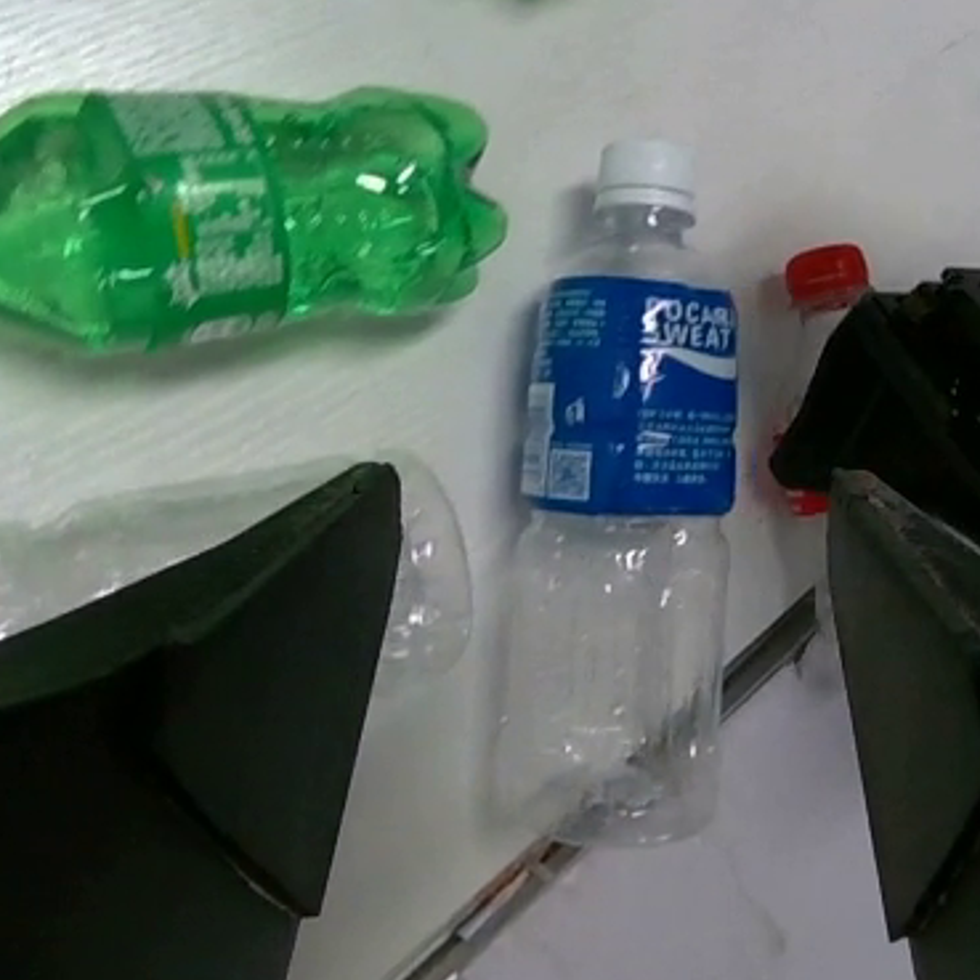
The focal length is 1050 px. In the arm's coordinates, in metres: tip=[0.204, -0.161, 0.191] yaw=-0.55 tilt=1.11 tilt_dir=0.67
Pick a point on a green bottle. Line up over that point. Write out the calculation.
Green bottle: at (189, 219)
Spot straight below the gripper: (275, 492)
Offset right in the image ≈ -0.038 m
Offset up in the image ≈ 0.060 m
Image right, in the arm's axes = (cos(yaw), sin(yaw)) = (cos(-0.55), sin(-0.55)) = (0.853, -0.523)
Image up, in the arm's axes = (-sin(yaw), cos(yaw)) = (0.523, 0.853)
Move = offset right × image right + offset up × image up = -0.038 × (0.853, -0.523) + 0.060 × (0.523, 0.853) = (-0.001, 0.071) m
Goal = tip + move = (0.204, -0.161) + (-0.001, 0.071) = (0.203, -0.090) m
Distance to move = √((-0.001)² + 0.071²) = 0.071 m
Lined up before moving (within 0.02 m)? 0.071 ≥ 0.02, so no
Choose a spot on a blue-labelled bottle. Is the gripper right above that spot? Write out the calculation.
Blue-labelled bottle: at (636, 524)
Spot straight below the gripper: (275, 492)
Offset right in the image ≈ 0.096 m
Offset up in the image ≈ -0.009 m
Image right, in the arm's axes = (cos(yaw), sin(yaw)) = (cos(-0.55), sin(-0.55)) = (0.853, -0.523)
Image up, in the arm's axes = (-sin(yaw), cos(yaw)) = (0.523, 0.853)
Move = offset right × image right + offset up × image up = 0.096 × (0.853, -0.523) + (-0.009) × (0.523, 0.853) = (0.077, -0.058) m
Goal = tip + move = (0.204, -0.161) + (0.077, -0.058) = (0.281, -0.219) m
Distance to move = √(0.077² + (-0.058)²) = 0.096 m
Lined up (within 0.02 m)? 0.096 ≥ 0.02, so no
